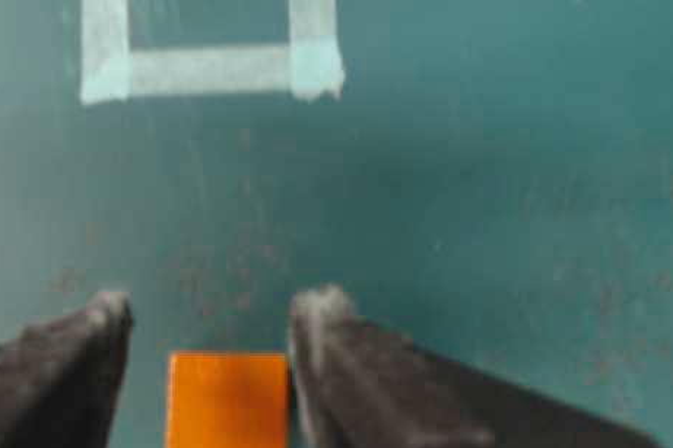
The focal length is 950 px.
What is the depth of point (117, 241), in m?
0.224
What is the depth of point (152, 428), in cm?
21.6
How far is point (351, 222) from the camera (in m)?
0.223
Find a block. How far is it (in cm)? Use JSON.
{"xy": [227, 416], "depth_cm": 19.3}
